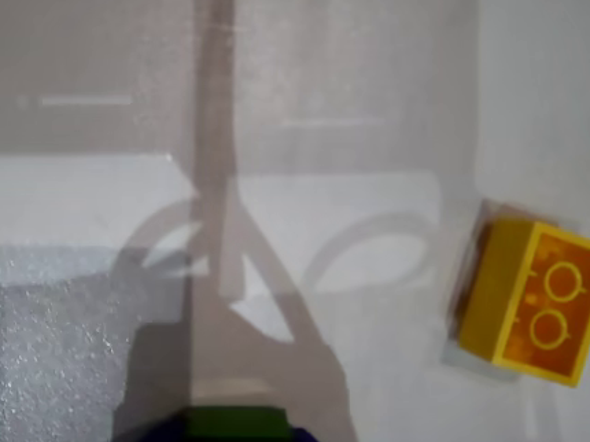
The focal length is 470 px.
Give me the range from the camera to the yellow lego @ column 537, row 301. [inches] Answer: Roughly 4.2 inches
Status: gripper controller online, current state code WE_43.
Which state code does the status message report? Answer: The reported state code is WE_43.
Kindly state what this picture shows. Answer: The picture shows a yellow toy brick on a pale surface crossed by shadows, with a dark and green object partly visible at the bottom edge.
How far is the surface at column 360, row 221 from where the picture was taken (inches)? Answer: Roughly 4.2 inches
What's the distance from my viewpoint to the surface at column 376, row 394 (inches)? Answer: Roughly 4.3 inches
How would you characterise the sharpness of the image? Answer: Rather soft and slightly blurred.
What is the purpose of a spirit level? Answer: A spirit level is used to check whether a surface is perfectly horizontal or vertical.
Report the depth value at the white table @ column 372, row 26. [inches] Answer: Roughly 4.0 inches
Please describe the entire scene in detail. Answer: A yellow toy brick lies on its side on a pale, smooth surface at the right of the view, with its hollow underside visible. Broad shadows with curved, loop-like outlines fall across the surface, and a speckled grey area appears at the lower left. A dark object with a green part is partly visible at the bottom edge.
